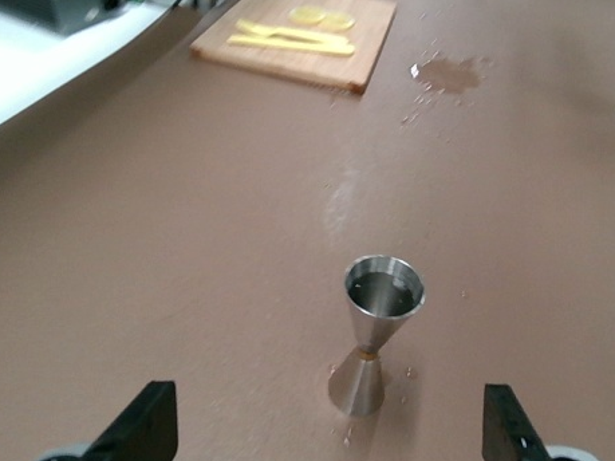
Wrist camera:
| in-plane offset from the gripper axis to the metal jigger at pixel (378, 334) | 0.018 meters right / 0.032 meters down. |
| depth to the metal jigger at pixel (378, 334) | 0.306 meters. |
